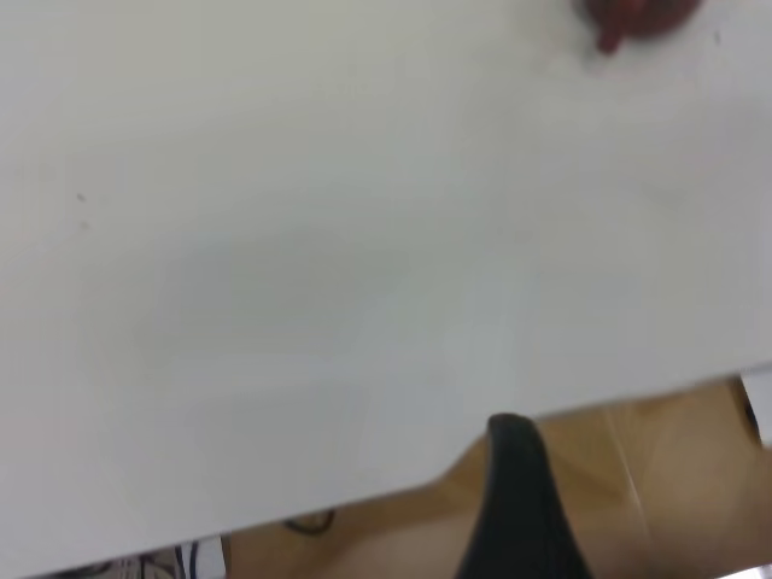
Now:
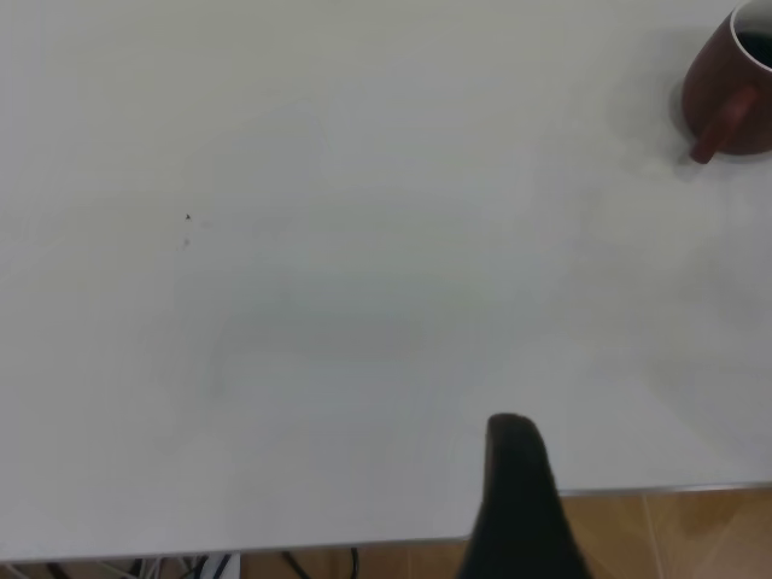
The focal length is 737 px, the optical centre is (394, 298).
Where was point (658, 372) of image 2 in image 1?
[592, 278]
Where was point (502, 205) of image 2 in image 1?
[413, 128]
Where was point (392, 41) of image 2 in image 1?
out of view
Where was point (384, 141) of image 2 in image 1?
[277, 76]
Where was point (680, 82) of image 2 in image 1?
out of view
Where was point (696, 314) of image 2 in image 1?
[623, 212]
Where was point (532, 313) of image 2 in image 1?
[459, 238]
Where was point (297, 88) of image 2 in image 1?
[172, 29]
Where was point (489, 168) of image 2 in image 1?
[393, 90]
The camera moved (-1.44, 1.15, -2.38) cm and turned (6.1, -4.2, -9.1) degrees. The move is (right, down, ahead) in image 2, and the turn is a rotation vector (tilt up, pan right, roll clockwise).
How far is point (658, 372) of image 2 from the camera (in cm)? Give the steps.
Match in image 1: (592, 278)
Lens distortion: small
Corrected for the turn = (592, 278) rotated by (-6.1, 4.2, 9.1) degrees = (647, 394)
Parallax in y = 394 - 372 = 22 px
Pixels from centre = 394 - 298 = 96 px
Depth = (focal length · move down - pixels from centre · move ahead) / parallax = (737 · 1.15 - 96 · (-2.38)) / 22 = (847.55 - (-228.48)) / 22 = 1076.03 / 22 = 48.9 cm
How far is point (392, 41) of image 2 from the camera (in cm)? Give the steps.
Match in image 1: out of view, so can't triangulate
Estimated depth ≈ 61.7 cm
